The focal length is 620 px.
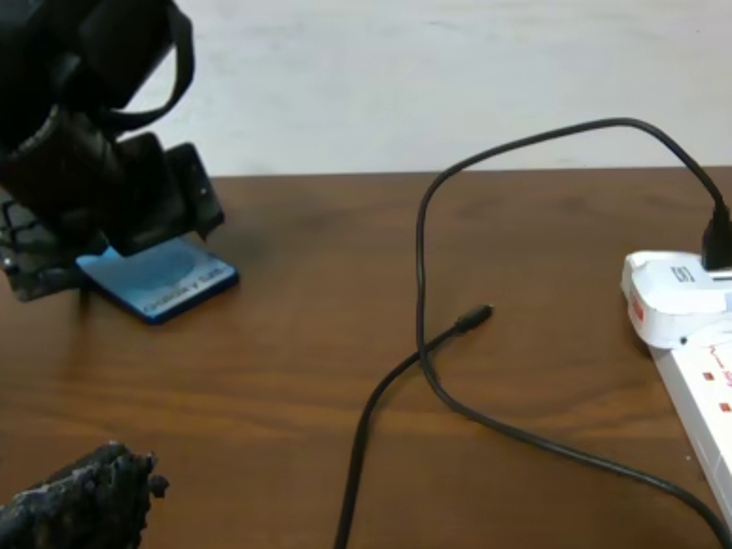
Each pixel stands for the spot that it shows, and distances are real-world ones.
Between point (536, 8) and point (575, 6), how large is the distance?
34 mm

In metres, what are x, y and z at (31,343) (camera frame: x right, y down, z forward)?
(-0.219, 0.045, 0.428)

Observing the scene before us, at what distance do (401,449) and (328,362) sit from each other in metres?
0.084

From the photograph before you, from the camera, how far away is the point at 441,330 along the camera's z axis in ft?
1.284

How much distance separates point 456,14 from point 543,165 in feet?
0.541

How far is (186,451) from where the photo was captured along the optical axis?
1.089 feet

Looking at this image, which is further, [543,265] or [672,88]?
[672,88]

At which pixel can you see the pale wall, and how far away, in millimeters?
[454,23], 531 millimeters

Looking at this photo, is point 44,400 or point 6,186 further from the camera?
point 44,400

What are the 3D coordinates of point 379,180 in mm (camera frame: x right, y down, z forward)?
(14, -91, 595)

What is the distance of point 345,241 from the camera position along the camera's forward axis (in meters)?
0.502

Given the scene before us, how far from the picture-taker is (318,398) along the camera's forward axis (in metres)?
0.353

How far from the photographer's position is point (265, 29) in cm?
55.6

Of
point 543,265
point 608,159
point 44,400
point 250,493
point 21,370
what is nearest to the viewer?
point 250,493

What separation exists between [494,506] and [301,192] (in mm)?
380

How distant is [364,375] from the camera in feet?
1.198

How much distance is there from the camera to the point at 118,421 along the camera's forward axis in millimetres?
357

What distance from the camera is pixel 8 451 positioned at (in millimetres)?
346
